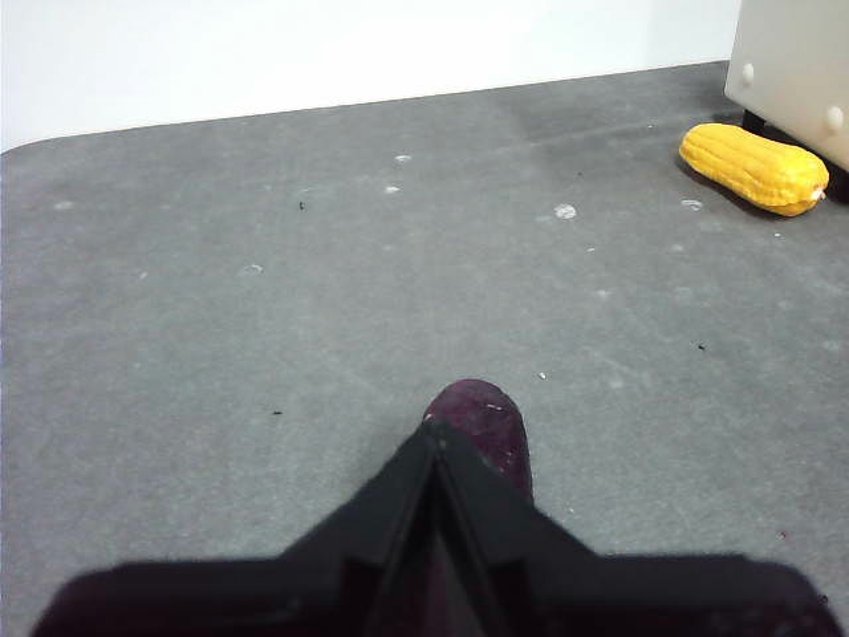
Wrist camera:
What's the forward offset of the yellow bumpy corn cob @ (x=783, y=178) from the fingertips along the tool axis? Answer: Around 0.297 m to go.
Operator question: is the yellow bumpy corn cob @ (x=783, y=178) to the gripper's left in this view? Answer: No
